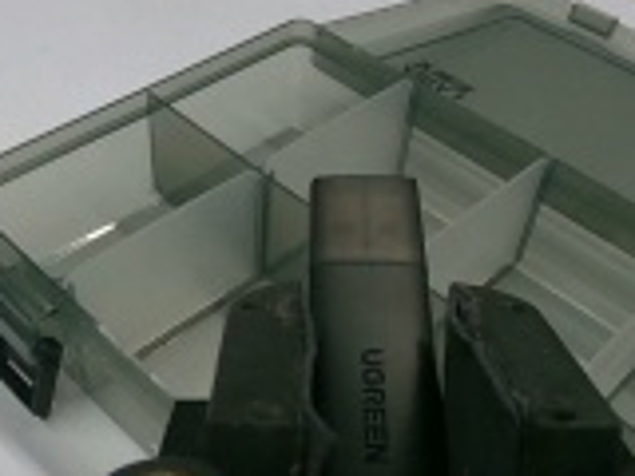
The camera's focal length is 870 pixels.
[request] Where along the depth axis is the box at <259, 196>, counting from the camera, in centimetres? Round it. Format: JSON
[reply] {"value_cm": 23}
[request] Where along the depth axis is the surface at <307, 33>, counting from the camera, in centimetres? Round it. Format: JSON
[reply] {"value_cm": 29}
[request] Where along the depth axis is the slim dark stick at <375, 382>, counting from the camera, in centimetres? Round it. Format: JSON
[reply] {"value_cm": 9}
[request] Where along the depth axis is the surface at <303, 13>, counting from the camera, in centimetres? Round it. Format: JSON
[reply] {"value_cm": 38}
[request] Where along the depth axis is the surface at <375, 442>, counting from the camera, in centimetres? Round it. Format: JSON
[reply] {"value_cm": 9}
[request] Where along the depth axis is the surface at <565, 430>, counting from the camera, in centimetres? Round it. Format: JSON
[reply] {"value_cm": 7}
